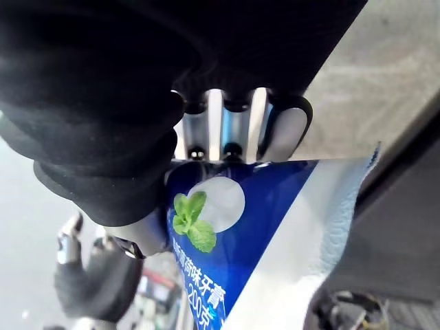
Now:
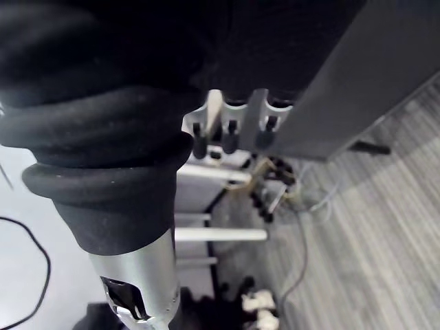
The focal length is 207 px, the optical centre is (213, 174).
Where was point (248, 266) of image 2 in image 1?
out of view
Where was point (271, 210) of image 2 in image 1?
out of view
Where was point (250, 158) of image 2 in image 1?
hidden
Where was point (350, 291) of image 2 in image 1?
out of view
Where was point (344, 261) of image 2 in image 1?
out of view
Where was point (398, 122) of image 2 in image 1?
out of view
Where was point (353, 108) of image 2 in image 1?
out of view
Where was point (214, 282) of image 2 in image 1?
out of view
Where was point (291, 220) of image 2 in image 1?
out of view
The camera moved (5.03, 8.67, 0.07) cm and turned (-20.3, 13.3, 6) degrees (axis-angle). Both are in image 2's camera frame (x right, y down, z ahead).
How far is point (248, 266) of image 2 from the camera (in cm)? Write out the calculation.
In image 1: out of view, so can't triangulate
Estimated depth: about 130.7 cm
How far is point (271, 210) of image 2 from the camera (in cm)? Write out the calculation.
In image 1: out of view, so can't triangulate
Estimated depth: about 107.3 cm
